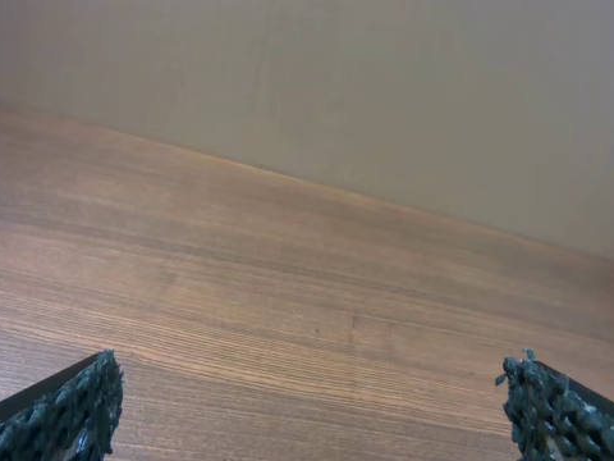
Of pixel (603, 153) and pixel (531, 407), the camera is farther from pixel (603, 153).
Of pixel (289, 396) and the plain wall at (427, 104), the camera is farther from the plain wall at (427, 104).
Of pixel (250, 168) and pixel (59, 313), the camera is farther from pixel (250, 168).
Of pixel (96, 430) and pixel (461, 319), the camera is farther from pixel (461, 319).
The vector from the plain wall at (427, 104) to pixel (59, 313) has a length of 49.6 cm.
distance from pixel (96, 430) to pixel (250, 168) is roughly 53.6 cm
